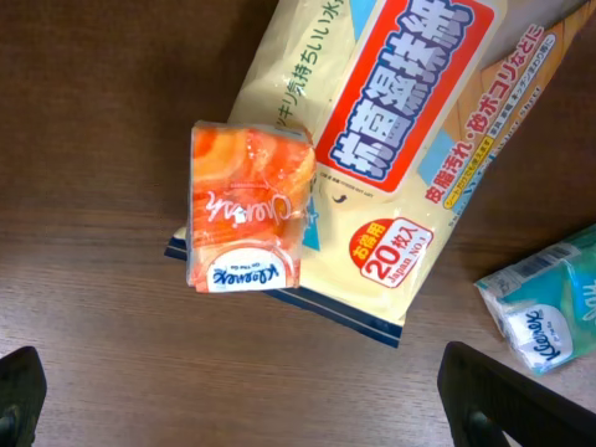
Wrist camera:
<question>To approach the packet at (561,298) from the side facing the orange sachet at (252,163), do I come in from the left or right, in the camera view?</question>
<answer>left</answer>
<question>With x set to the orange sachet at (252,163)'s center column, would img[:, :x] contain the packet at (561,298)'s center?</question>
<answer>no</answer>
<question>If a horizontal line swept down the image from its top edge, which would it touch first, the orange sachet at (252,163) or the packet at (561,298)?</question>
<answer>the orange sachet</answer>
